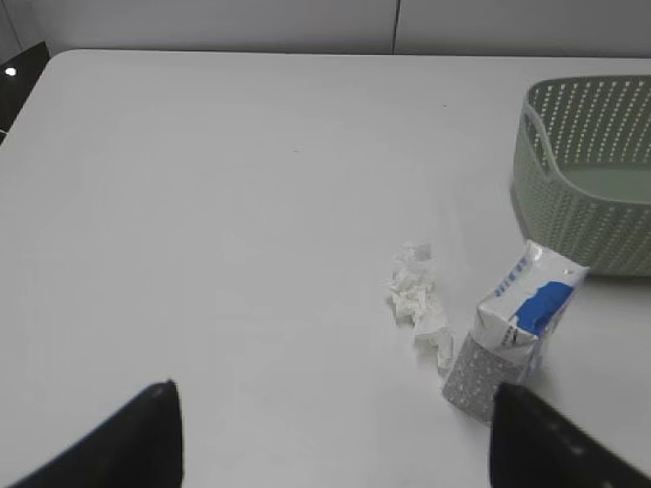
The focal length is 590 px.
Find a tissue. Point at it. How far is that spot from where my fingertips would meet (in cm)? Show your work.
Where the fingertips would meet: pixel (336, 428), depth ≈ 12.0 cm
Tissue: pixel (413, 296), depth ≈ 42.9 cm
Ahead = object depth - fingertip depth = 42.9 - 12.0 = 30.9 cm
Right of the fingertips ≈ 6.2 cm
Down from the fingertips ≈ -1.3 cm
Straight-line distance = √(ahead² + right² + down²) = √(30.9² + 6.2² + (-1.3)²) = 31.5 cm
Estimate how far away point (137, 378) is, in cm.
40.4
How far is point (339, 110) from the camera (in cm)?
61.1
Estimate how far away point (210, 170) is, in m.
0.55
